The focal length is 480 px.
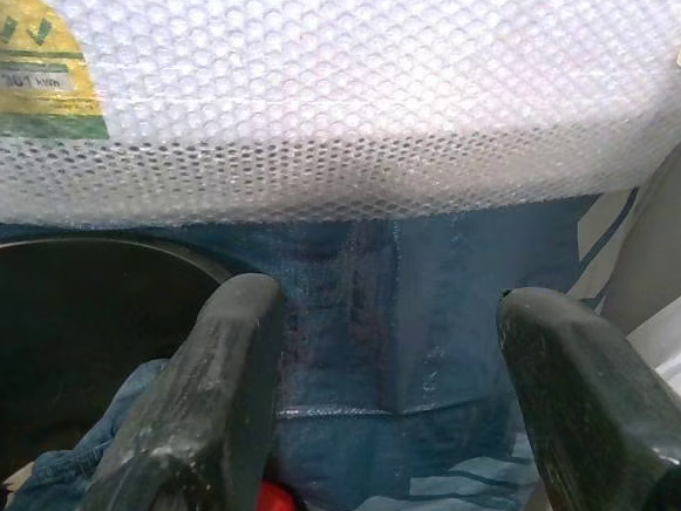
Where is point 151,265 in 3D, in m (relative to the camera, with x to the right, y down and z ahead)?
(-0.134, 0.007, 0.340)

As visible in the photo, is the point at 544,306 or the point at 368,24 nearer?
the point at 544,306

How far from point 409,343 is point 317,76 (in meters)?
0.27

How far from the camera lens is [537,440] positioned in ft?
0.27

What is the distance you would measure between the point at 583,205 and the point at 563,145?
0.08 m

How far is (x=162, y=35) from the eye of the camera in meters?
0.23

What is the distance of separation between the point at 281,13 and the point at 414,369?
0.34 metres

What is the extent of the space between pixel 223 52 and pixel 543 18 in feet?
0.56

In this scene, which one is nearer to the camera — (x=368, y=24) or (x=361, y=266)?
(x=368, y=24)

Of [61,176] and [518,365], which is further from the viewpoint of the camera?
[61,176]

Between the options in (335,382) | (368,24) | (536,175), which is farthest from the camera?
(335,382)

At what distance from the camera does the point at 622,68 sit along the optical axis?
0.28m

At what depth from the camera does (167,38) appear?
0.23 m

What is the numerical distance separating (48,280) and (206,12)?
0.802ft

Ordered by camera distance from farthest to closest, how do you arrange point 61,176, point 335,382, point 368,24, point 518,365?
point 335,382, point 61,176, point 368,24, point 518,365

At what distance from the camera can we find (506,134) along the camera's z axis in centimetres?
30.4

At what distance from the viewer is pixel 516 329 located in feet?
0.30

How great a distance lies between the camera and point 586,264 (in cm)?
42.9

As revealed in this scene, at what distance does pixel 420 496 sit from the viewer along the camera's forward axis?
0.58 meters

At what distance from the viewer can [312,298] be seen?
417mm

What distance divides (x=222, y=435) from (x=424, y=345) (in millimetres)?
398

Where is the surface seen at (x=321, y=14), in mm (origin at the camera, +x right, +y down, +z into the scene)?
(-9, -120, 235)

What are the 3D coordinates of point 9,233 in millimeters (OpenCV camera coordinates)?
(-231, -15, 336)
